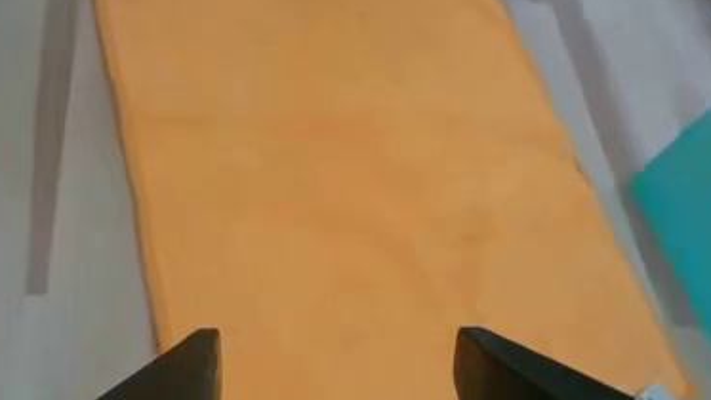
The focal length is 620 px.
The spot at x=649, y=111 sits 0.510 m from the camera.
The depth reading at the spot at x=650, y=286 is 0.410 m.
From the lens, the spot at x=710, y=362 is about 0.398 m away.
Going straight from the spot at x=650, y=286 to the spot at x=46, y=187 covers 0.360 m.
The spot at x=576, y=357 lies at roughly 0.352 m from the camera.
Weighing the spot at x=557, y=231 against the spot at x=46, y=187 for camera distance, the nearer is the spot at x=46, y=187.
